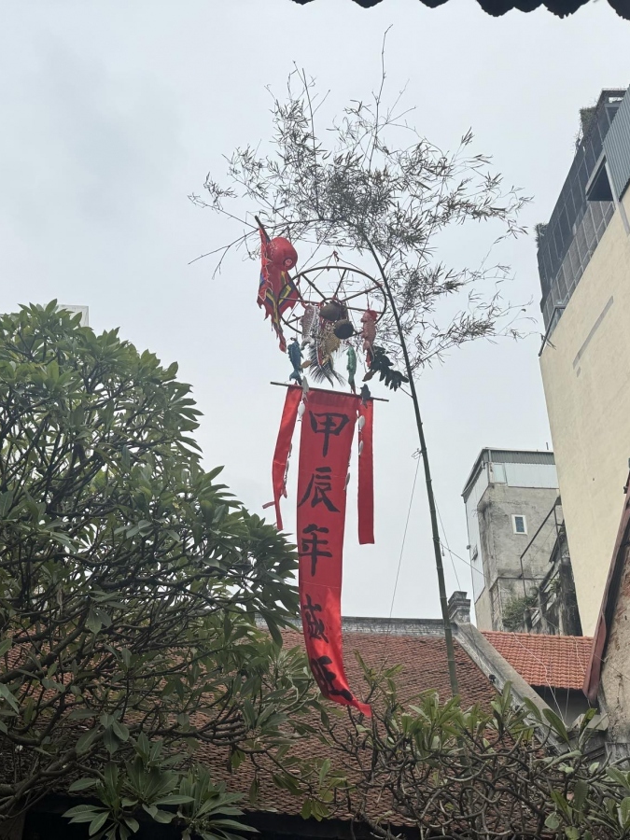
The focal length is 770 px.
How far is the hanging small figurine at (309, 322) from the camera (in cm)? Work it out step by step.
Edge pixels: (313, 304), (303, 340)
Actual size ≈ 28.3 cm
Size in pixels = sqrt((313 - 303)^2 + (340 - 304)^2) = 37 px
Distance from the camera = focal length * actual size / size in pixels = 770 * 28.3 / 37 = 588.9 cm
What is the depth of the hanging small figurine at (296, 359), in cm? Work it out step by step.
Edge pixels: (293, 338), (298, 384)
Actual size ≈ 34.9 cm
Size in pixels = sqrt((298 - 293)^2 + (384 - 338)^2) = 46 px
Distance from the camera = focal length * actual size / size in pixels = 770 * 34.9 / 46 = 584.2 cm
